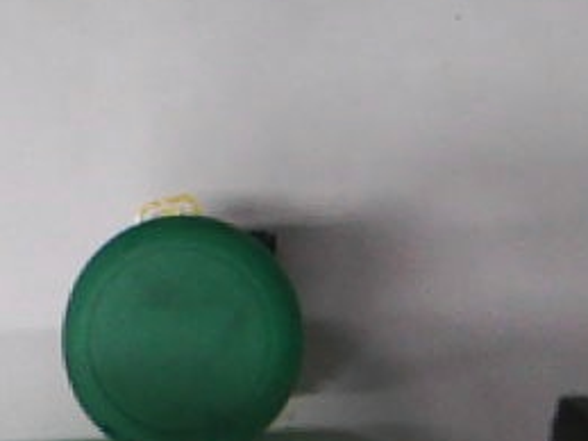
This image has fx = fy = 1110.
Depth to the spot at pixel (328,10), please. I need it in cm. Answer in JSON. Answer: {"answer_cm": 25.3}
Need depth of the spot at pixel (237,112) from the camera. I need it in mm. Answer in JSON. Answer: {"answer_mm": 250}
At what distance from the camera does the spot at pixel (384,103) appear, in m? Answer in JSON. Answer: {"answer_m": 0.252}
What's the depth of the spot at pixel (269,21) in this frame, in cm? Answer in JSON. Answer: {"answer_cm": 25.2}
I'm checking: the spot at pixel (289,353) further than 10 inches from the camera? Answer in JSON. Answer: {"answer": false}
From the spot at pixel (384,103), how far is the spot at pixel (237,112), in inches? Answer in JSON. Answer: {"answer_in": 1.3}
